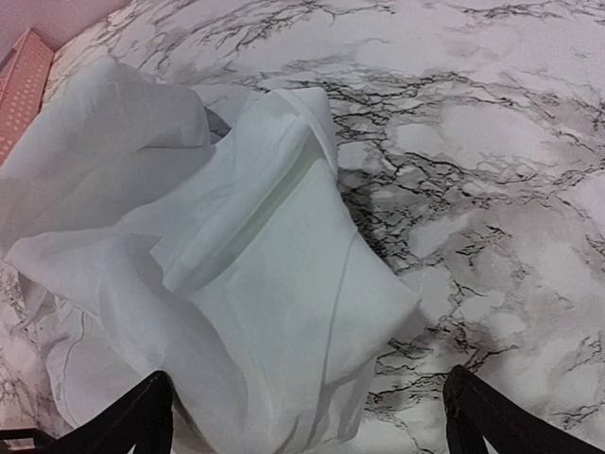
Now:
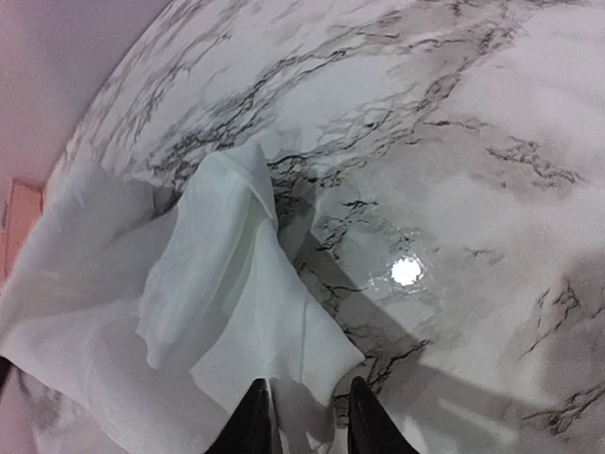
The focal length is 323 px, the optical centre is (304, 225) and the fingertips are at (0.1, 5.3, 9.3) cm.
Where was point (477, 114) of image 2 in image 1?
[587, 209]
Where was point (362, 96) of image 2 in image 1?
[519, 150]
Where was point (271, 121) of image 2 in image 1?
[435, 122]
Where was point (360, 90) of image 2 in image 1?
[518, 143]
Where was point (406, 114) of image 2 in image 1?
[546, 183]
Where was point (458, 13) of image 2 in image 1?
[596, 128]
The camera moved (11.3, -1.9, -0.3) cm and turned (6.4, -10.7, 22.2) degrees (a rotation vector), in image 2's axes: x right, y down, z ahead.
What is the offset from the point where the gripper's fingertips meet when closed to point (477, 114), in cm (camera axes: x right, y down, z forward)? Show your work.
Same point in image 1: (587, 209)
Lens distortion: too large to triangulate
Depth ≈ 12.2 cm
Right of the camera ≈ 7.6 cm
Down from the camera ≈ -4.9 cm
From the fingertips = (right, down, depth) − fingertips = (7.6, -4.9, 12.2) − (0.1, 5.3, 9.3) = (7.5, -10.2, 2.9) cm
Between the fingers? no
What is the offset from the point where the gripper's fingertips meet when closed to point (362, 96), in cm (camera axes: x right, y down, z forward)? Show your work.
Same point in image 1: (519, 150)
Lens distortion: too large to triangulate
Depth ≈ 15.7 cm
Right of the camera ≈ 3.0 cm
Down from the camera ≈ -6.7 cm
From the fingertips = (right, down, depth) − fingertips = (3.0, -6.7, 15.7) − (0.1, 5.3, 9.3) = (2.9, -12.0, 6.4) cm
Between the fingers? no
